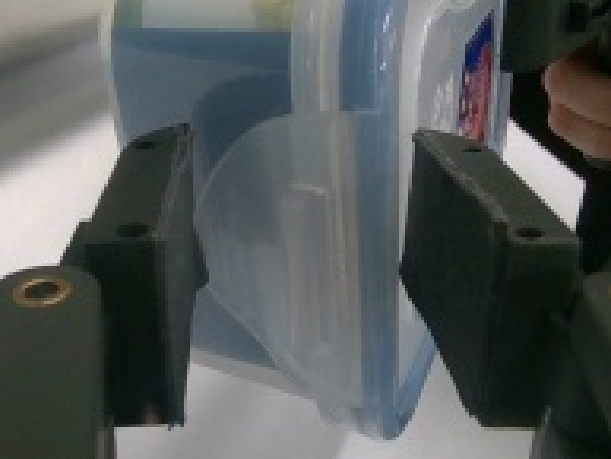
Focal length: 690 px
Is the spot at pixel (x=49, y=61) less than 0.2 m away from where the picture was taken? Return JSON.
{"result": false}
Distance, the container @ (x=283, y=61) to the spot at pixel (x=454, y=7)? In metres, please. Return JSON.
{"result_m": 0.049}
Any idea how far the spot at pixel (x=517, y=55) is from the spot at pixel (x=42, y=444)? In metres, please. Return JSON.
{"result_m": 0.162}
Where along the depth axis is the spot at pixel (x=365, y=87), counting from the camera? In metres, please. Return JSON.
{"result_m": 0.104}
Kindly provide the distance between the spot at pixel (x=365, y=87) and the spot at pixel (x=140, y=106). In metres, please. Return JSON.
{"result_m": 0.050}
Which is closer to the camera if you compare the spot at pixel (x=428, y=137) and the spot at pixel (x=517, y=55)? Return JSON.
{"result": "spot at pixel (x=428, y=137)"}
